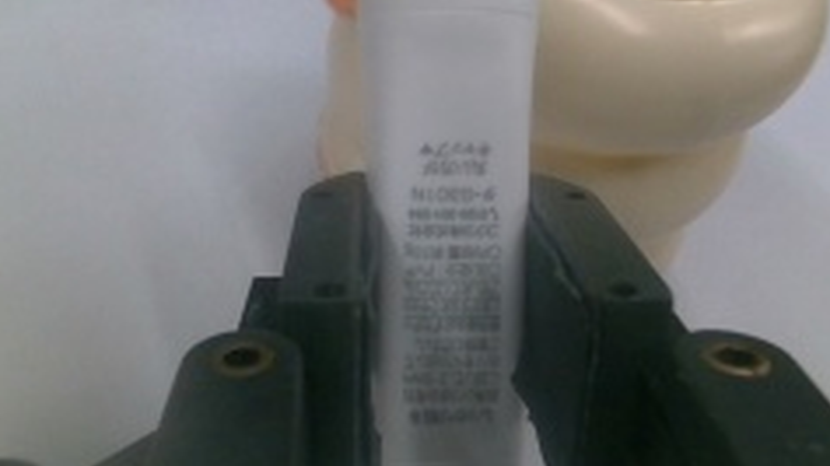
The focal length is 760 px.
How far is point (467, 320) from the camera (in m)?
0.080
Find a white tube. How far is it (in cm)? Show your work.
Pixel: (450, 176)
Endpoints: (369, 187), (527, 187)
Span in the image = 527 - 369 = 158 px
Physical span ~ 1.7 cm
Depth = focal length * physical span / span in the image = 760 * 1.7 / 158 = 8.2 cm
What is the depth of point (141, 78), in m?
0.241
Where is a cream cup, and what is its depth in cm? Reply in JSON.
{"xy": [684, 36], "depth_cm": 13.2}
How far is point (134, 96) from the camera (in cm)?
23.5
